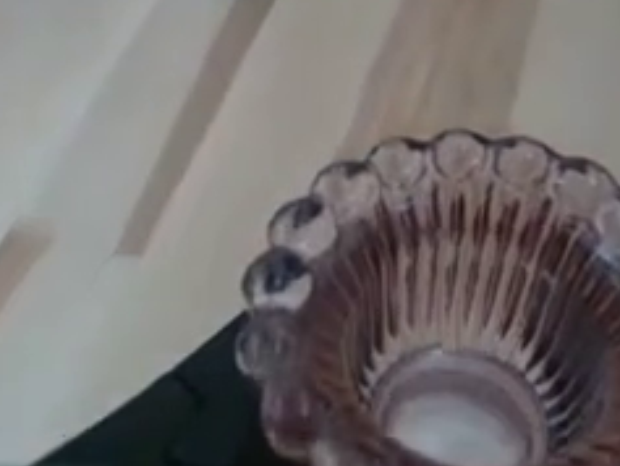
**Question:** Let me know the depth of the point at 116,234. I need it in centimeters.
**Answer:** The depth is 24.3 cm.

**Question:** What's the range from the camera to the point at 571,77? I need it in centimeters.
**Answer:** Roughly 25.0 cm.

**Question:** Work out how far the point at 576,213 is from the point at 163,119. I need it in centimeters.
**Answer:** roughly 20.4 cm

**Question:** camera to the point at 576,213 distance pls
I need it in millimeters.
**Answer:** It's 78 mm away.

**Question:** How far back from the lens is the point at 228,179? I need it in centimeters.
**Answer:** About 24.8 cm from the camera.

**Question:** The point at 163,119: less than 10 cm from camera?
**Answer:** No

